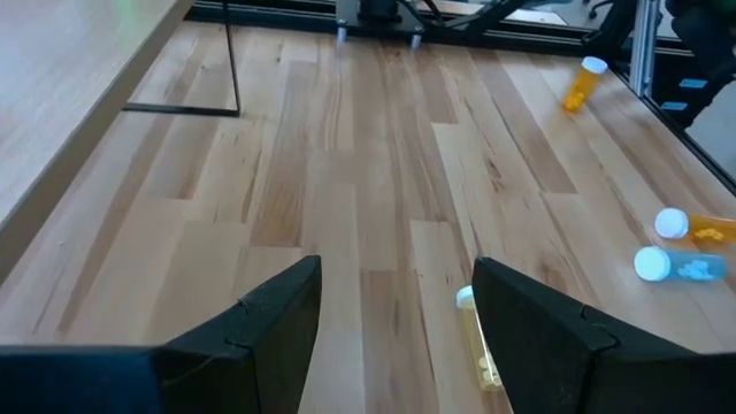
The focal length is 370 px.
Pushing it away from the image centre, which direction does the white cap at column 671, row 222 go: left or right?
right
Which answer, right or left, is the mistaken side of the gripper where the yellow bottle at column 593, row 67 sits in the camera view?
left
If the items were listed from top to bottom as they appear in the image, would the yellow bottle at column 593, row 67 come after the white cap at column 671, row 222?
no
